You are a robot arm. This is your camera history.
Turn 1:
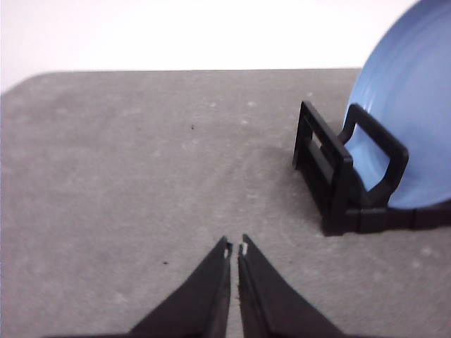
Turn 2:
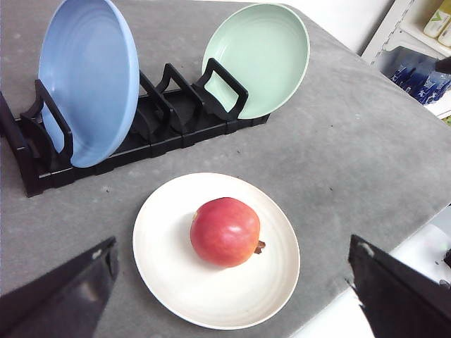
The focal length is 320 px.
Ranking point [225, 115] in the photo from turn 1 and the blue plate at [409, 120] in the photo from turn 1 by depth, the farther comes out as point [225, 115] in the photo from turn 1.
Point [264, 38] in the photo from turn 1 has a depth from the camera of 667 millimeters.
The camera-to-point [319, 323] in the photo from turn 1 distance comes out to 71 millimeters.
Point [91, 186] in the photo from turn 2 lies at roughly 410 millimeters from the camera.
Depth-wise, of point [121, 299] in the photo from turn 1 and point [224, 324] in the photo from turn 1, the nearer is point [224, 324] in the photo from turn 1.
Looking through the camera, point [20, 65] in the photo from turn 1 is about 672 millimeters away.
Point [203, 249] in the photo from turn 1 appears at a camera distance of 269 millimeters.
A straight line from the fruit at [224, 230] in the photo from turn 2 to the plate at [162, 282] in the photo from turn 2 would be 88 millimeters long.
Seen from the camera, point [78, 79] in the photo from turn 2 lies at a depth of 424 millimeters.
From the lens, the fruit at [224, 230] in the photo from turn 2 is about 343 millimeters away.
